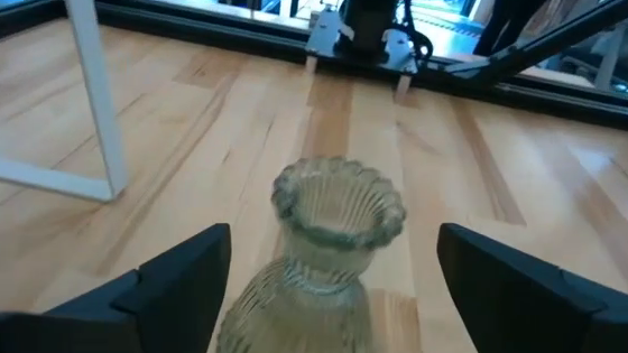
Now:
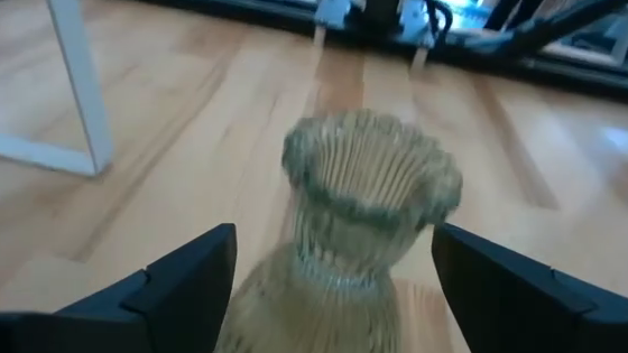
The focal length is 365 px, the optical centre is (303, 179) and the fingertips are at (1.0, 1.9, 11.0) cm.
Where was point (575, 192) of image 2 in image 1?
[541, 209]
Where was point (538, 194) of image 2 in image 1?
[507, 211]
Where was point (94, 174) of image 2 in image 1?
[111, 199]
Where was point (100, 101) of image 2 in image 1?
[115, 131]
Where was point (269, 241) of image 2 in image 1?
[266, 253]
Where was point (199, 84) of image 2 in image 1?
[200, 112]
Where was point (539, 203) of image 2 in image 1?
[507, 219]
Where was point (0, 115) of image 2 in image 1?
[24, 146]
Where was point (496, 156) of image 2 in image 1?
[470, 176]
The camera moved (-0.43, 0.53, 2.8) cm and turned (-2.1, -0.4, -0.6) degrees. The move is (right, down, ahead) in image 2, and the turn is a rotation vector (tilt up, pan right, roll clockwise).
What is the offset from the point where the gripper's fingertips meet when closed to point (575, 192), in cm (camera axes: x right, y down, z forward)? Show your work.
Same point in image 1: (541, 209)
Lens distortion: small
With the camera's turn undone = (541, 209) rotated by (2.1, 0.4, 0.6) degrees = (544, 198)
Parallax in x = 544 - 575 = -31 px
Pixels from centre = 544 - 303 = 241 px
Depth = (focal length * move right - pixels from centre * move ahead) / parallax = (365 * (-0.43) - 241 * 2.8) / (-31) = (-156.95 - 674.8) / (-31) = -831.75 / (-31) = 26.8 cm
Right of the camera ~ 20.3 cm
Down from the camera ~ 0.9 cm
From the fingertips = (right, down, depth) - fingertips = (20.3, 0.9, 26.8) - (1.0, 1.9, 11.0) = (19.3, -1.0, 15.8) cm
Between the fingers? no
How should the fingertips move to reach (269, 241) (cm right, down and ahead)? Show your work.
Same point in image 1: (266, 253)
Lens distortion: small
With the camera's turn undone = (266, 253) rotated by (2.1, 0.4, 0.6) degrees = (268, 239)
Parallax in y = 239 - 241 = -2 px, too small to triangulate
Depth by eye ~ 18.4 cm
Right of the camera = (x - centre x) * depth / focal length = (269 - 303) * 18.4 / 365 = -1.7 cm
Down from the camera = (y - centre y) * depth / focal length = (241 - 179) * 18.4 / 365 = 3.1 cm
From the fingertips = (right, down, depth) - fingertips = (-1.7, 3.1, 18.4) - (1.0, 1.9, 11.0) = (-2.7, 1.2, 7.4) cm
Between the fingers? no
